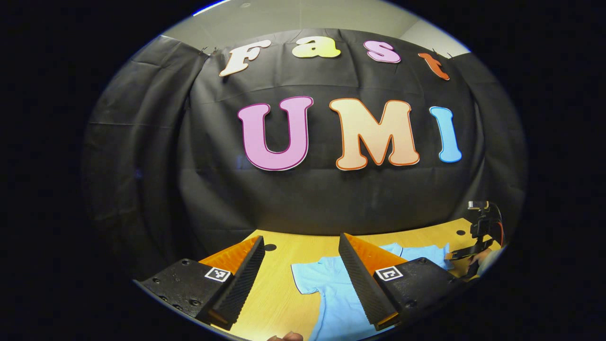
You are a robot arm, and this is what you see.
In camera coordinates, pixel 207,268 has a depth of 6.3 cm.
In the comparison between pixel 411,224 and pixel 192,116, the closer to the camera is pixel 411,224.
Pixel 369,67 sits 49.1 cm from the camera.
Pixel 279,242 appears at a camera distance of 52.9 cm.
The distance from pixel 279,242 to pixel 369,67 is 95.0 cm.
